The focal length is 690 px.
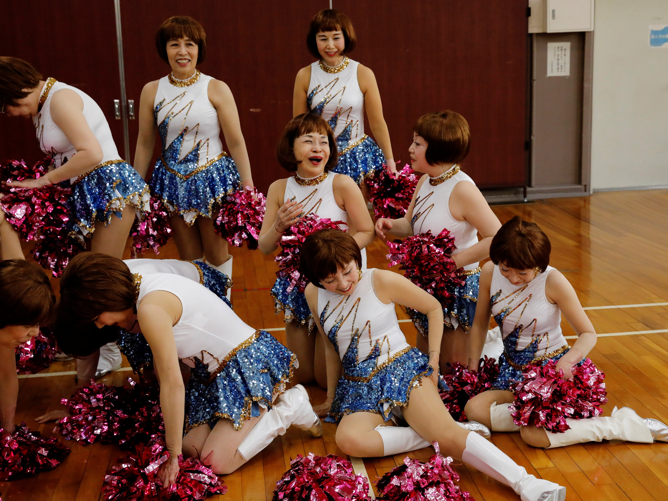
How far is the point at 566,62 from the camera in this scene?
7.15 m

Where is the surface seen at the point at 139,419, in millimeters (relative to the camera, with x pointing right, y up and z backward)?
(-759, -660, -2703)

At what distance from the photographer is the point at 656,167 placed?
7.53 meters

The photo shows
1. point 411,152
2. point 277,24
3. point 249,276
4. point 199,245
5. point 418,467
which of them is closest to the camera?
point 418,467

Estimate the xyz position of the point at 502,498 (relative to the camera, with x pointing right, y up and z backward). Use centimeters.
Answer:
(55, -81, -228)

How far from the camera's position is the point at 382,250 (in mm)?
5621

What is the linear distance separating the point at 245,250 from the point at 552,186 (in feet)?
11.5

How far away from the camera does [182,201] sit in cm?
350

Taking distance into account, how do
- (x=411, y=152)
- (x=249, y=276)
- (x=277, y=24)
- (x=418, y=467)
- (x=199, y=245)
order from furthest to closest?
(x=277, y=24), (x=249, y=276), (x=199, y=245), (x=411, y=152), (x=418, y=467)

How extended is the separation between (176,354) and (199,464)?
1.42 ft

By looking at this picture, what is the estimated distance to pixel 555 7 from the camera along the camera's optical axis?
6.86m

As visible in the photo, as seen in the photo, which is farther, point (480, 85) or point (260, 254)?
point (480, 85)

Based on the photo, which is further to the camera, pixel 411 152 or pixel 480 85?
pixel 480 85

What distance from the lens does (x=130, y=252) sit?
4797mm

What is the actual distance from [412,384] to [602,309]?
1.92m

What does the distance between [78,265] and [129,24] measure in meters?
4.95

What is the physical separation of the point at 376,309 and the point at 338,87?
1.59 m

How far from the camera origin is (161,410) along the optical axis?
2.61 meters

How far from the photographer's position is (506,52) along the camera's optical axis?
23.2 ft

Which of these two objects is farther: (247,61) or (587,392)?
(247,61)

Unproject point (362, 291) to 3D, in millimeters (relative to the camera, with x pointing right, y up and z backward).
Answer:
(111, -158, -2657)

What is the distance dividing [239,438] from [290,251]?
79 centimetres

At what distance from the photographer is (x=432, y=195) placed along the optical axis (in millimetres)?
2994
